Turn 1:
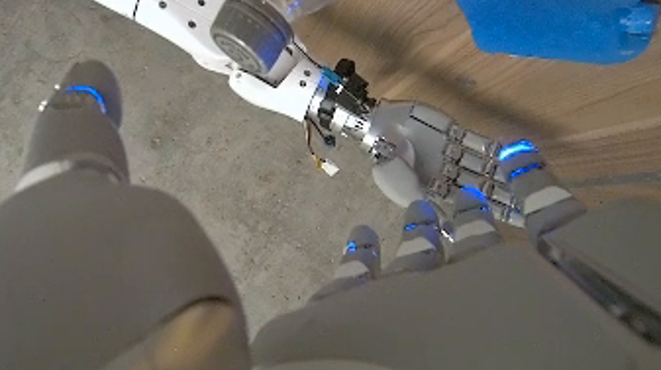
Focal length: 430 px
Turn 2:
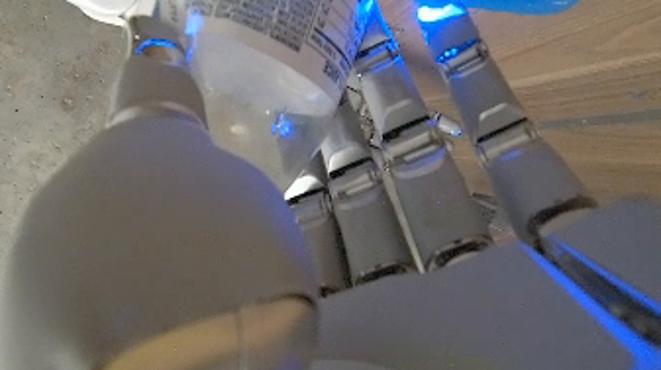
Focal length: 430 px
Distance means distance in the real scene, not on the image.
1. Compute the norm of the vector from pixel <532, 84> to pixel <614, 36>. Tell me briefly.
approx 4.7 inches
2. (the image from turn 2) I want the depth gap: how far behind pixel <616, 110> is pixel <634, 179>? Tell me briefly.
4.8 inches, approximately.
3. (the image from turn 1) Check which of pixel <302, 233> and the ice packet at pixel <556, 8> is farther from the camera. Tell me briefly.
Pixel <302, 233>, I'd say.
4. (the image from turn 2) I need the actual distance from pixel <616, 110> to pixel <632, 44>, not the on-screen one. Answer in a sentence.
It's about 4.4 inches.
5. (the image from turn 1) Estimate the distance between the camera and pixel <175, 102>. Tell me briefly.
Close to 36.9 inches.
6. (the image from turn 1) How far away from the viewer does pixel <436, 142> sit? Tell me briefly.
Maybe 20.0 inches.
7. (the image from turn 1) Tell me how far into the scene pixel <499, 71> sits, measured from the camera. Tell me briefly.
About 19.6 inches from the camera.
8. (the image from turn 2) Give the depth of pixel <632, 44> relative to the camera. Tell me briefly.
14.0 inches or so.
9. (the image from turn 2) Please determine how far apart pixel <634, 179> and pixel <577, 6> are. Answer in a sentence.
The distance is about 12.4 inches.
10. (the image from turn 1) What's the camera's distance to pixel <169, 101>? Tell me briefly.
Depth: 36.8 inches.
